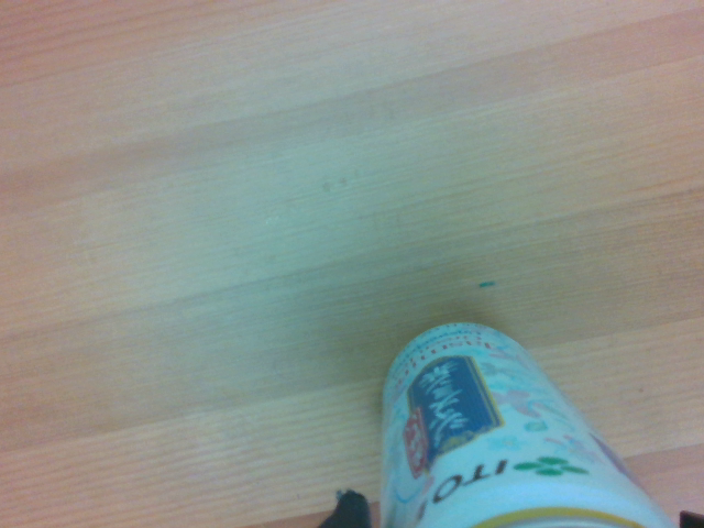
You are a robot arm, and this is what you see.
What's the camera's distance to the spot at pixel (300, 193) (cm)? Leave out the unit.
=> 22.9
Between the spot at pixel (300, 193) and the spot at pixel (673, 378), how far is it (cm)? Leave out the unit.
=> 14.0
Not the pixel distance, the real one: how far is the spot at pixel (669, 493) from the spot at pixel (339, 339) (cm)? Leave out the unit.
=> 12.2
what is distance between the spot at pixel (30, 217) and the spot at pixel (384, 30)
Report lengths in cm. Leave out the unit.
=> 13.8
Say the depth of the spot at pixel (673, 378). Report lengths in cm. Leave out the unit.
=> 22.5
